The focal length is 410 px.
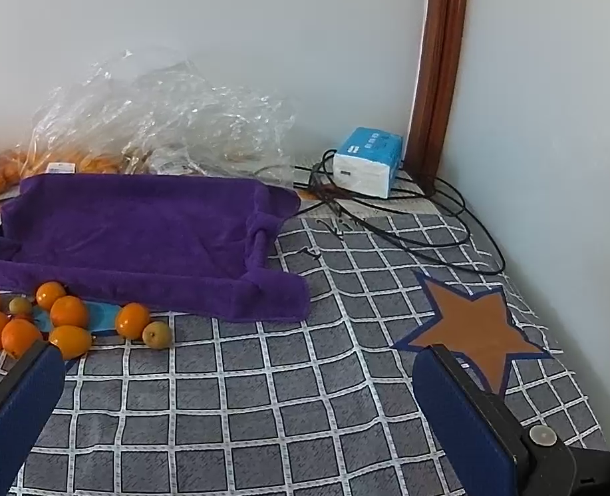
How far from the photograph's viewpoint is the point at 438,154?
0.745 m

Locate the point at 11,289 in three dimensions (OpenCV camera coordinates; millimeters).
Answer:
(-318, 50, 365)

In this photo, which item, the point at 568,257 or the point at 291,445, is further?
the point at 568,257

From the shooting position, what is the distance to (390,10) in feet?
2.029

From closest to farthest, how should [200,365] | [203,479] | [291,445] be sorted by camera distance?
1. [203,479]
2. [291,445]
3. [200,365]

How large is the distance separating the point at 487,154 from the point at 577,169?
0.198 m

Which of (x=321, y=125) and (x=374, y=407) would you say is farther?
(x=321, y=125)

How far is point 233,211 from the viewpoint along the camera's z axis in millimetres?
532

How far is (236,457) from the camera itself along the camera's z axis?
281 mm

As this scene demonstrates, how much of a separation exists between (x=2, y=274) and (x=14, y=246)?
0.223ft

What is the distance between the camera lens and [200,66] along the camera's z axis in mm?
599

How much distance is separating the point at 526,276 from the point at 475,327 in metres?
0.190

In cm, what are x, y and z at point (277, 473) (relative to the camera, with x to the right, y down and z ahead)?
(-1.5, 16.9, 27.6)

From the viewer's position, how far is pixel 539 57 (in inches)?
17.82

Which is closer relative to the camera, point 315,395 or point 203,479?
point 203,479

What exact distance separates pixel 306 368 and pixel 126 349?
0.167 metres

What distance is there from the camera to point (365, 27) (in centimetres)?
62.8

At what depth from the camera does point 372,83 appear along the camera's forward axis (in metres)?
0.691

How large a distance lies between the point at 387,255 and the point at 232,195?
8.53 inches

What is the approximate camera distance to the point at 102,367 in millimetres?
323

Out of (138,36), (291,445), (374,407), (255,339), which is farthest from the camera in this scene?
(138,36)

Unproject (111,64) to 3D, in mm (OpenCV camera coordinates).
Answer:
(-300, -294, 553)

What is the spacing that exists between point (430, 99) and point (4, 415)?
0.761 meters
